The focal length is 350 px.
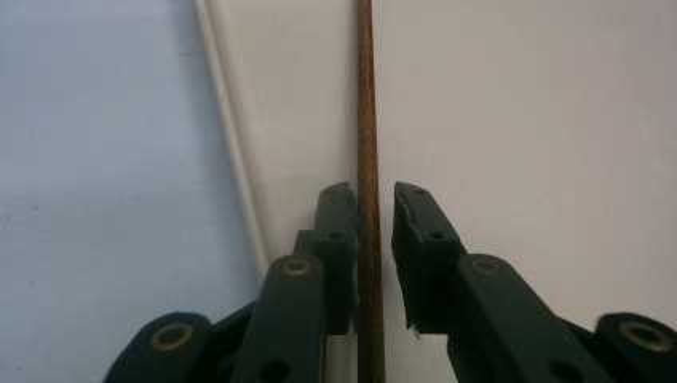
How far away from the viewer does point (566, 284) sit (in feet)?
0.47

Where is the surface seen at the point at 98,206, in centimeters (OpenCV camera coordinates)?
(-6.6, 0.4, 9.5)

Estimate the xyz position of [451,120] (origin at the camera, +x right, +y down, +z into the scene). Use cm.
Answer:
(4.6, -2.9, 14.3)

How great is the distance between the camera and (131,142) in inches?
4.02

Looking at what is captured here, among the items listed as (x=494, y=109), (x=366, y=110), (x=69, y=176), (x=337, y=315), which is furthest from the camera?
(x=494, y=109)

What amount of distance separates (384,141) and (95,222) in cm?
9.4

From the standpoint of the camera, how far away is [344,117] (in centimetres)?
12.6

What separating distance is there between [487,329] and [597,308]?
126 mm

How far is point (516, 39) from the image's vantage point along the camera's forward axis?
0.560 feet

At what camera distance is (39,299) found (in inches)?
3.36

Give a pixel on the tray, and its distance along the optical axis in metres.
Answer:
[519,120], 0.157 metres

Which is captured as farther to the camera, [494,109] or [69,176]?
[494,109]

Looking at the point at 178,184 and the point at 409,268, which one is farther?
the point at 178,184

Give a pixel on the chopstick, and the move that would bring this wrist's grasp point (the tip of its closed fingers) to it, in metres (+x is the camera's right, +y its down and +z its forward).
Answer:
(366, 160), offset (-0.001, -0.018, -0.002)

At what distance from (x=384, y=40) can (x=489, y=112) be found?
0.06 metres

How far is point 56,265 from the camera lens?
88 millimetres

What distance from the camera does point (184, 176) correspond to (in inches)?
4.12

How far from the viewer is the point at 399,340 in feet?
0.37
